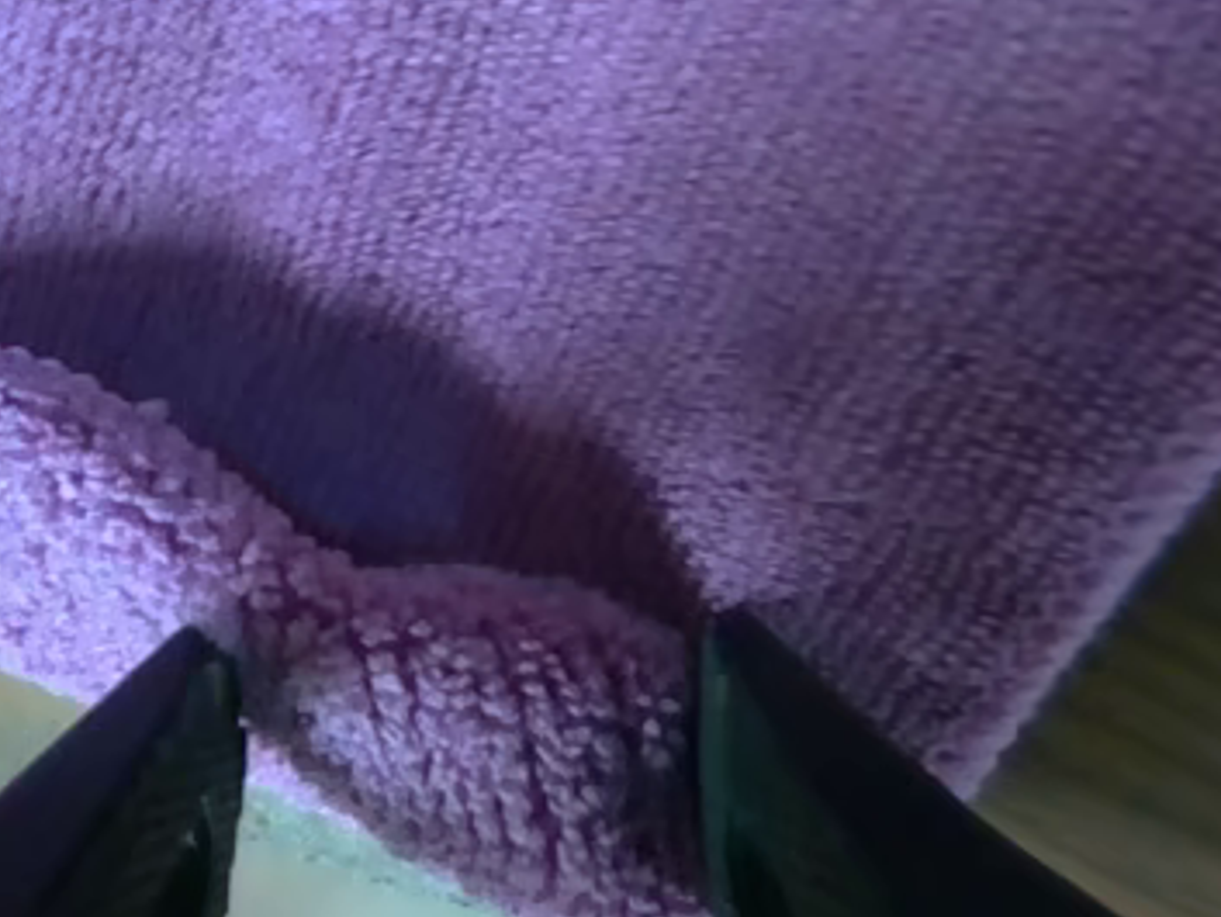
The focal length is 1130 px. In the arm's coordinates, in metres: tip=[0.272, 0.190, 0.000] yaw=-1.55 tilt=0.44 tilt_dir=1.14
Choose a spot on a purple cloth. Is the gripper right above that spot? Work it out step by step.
Purple cloth: pixel (721, 115)
Where the gripper would land: (460, 694)
Gap right in the picture: about 0.018 m
Gap up in the picture: about 0.050 m
Picture right, in the arm's axes = (cos(yaw), sin(yaw)) = (cos(-1.55), sin(-1.55)) = (0.021, -1.000)
Picture up, in the arm's axes = (-sin(yaw), cos(yaw)) = (1.000, 0.021)
Move = gap right * picture right + gap up * picture up = 0.018 * (0.021, -1.000) + 0.050 * (1.000, 0.021) = (0.050, -0.017) m
Target = tip + move = (0.272, 0.190) + (0.050, -0.017) = (0.322, 0.173) m
Distance to move = sqrt(0.050^2 + (-0.017)^2) = 0.053 m
Lined up (within 0.02 m)? 0.053 >= 0.02, so no
